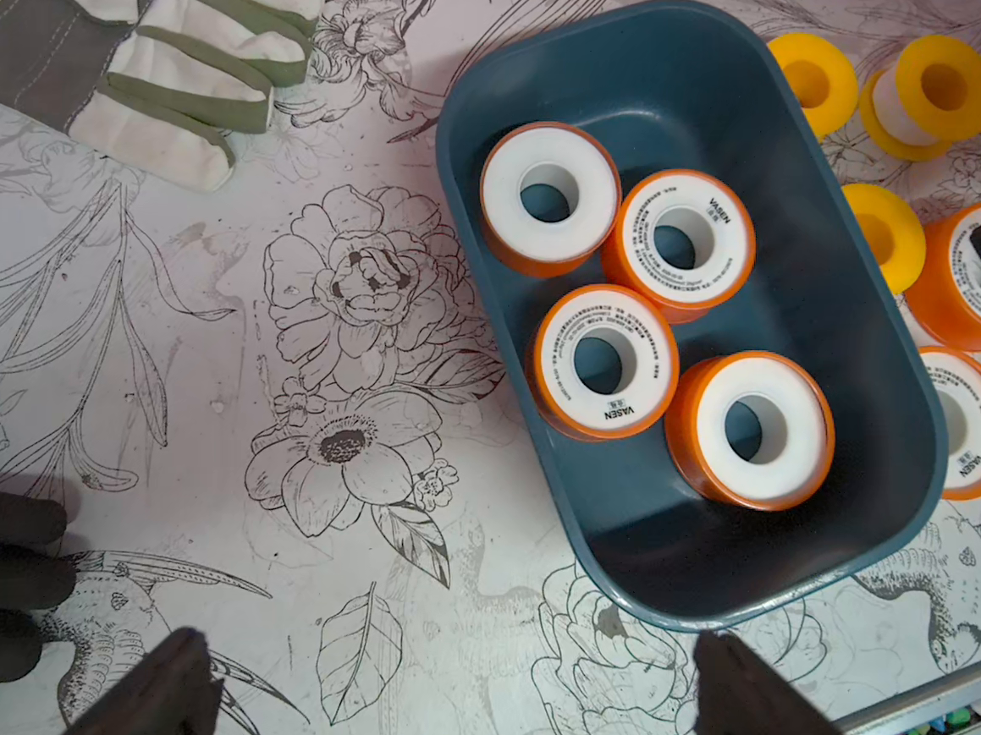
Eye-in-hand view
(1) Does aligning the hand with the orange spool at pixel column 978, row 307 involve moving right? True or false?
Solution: true
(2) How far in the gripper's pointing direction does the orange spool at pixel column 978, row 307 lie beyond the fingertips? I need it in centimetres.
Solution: 20.4
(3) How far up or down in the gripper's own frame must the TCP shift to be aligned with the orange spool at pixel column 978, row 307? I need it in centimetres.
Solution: down: 2.8
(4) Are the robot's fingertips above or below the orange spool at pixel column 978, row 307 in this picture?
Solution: below
